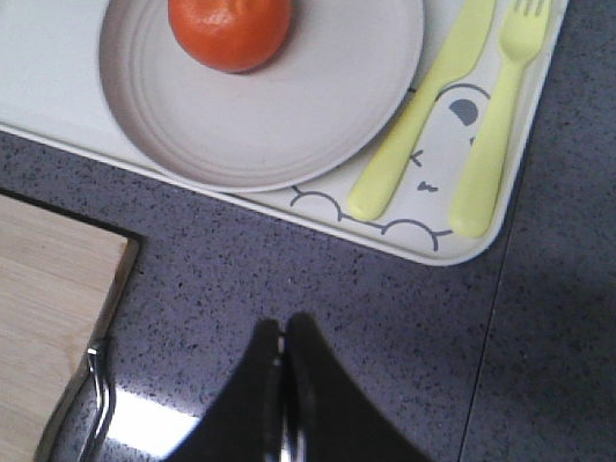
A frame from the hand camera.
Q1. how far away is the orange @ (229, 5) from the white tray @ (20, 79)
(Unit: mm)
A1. 174 mm

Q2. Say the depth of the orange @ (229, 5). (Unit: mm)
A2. 302 mm

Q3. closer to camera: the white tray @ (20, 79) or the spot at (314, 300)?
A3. The spot at (314, 300)

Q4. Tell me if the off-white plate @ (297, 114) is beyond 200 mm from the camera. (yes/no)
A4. Yes

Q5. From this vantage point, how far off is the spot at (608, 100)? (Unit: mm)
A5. 326 mm

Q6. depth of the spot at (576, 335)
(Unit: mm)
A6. 305 mm

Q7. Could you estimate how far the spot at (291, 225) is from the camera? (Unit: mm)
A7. 338 mm

